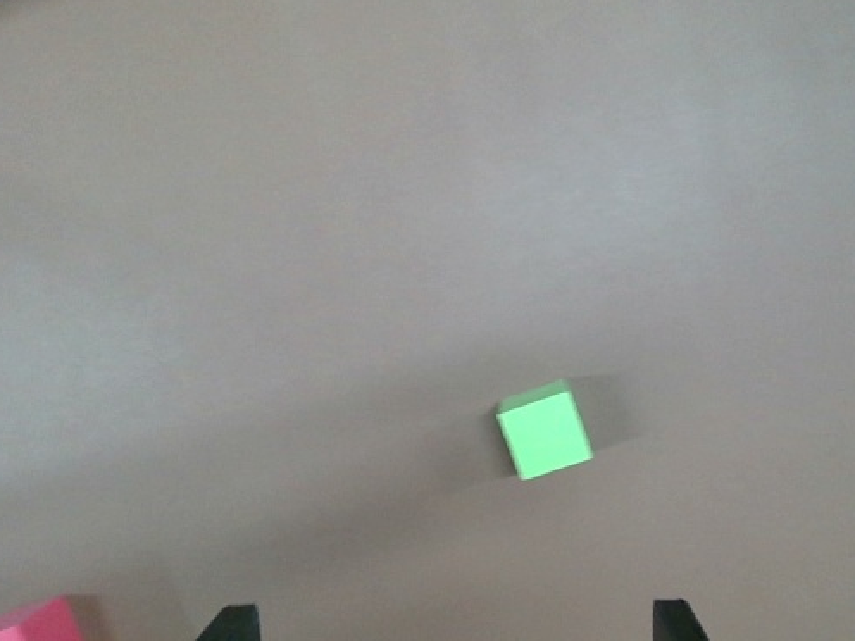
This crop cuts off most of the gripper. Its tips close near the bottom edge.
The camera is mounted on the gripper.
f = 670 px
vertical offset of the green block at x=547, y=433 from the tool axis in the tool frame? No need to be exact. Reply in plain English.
Move 4 centimetres down.
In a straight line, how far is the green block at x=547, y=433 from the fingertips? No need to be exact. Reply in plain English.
The gap is 39 centimetres.
